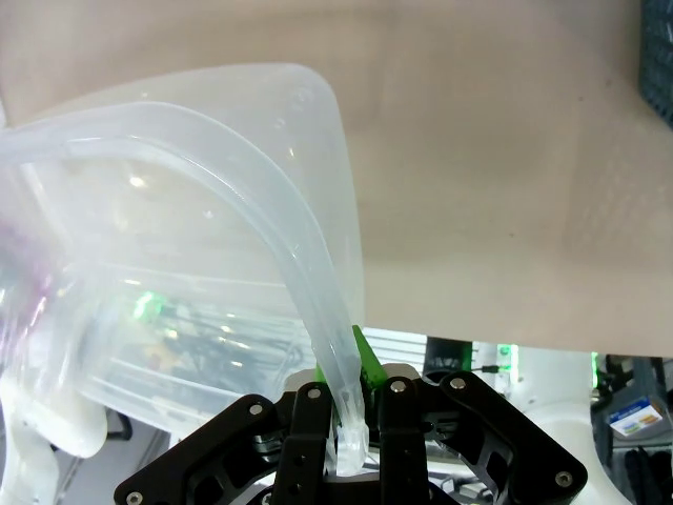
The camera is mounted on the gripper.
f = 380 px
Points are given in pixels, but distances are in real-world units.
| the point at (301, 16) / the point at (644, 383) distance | 168.0 centimeters |
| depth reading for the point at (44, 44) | 27.0 centimeters |
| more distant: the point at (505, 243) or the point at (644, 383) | the point at (644, 383) |
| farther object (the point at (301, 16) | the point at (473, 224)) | the point at (473, 224) |
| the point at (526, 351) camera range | 50.5 centimeters |
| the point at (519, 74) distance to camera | 21.3 centimeters |
